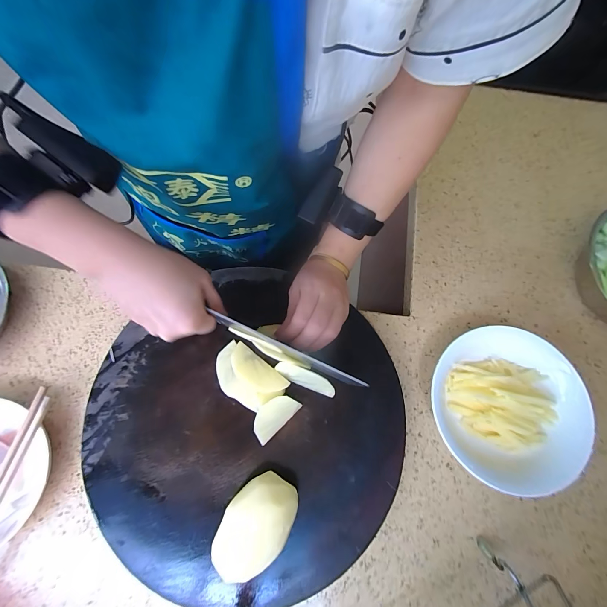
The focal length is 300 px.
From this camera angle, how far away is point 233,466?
1.105 ft

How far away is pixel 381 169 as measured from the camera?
0.315m

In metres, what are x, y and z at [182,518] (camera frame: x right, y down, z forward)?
(-0.131, 0.233, 0.322)

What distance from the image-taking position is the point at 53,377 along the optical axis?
398 mm

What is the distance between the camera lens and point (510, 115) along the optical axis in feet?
1.861

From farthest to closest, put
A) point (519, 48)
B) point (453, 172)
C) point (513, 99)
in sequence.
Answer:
point (513, 99) → point (453, 172) → point (519, 48)

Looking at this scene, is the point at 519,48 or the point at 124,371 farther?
the point at 124,371

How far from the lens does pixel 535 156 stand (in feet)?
1.752

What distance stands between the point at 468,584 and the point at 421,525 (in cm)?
7.7

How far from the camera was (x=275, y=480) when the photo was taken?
0.987 ft

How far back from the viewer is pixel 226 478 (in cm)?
33.3

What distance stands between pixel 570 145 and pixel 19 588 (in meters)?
1.031

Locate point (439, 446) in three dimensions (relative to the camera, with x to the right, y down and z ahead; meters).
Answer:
(0.176, 0.185, 0.386)

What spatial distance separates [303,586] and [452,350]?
12.21 inches

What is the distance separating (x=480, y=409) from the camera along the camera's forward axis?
1.230 feet

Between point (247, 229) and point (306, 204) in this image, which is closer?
point (306, 204)

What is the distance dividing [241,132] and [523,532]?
1.750 feet

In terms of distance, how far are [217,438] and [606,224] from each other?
594mm

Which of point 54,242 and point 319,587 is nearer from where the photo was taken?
point 54,242

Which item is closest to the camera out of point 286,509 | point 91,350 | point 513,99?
point 286,509

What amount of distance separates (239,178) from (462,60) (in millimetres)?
196

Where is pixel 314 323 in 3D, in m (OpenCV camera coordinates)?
(0.012, 0.020, 0.304)

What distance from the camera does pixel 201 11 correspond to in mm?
151
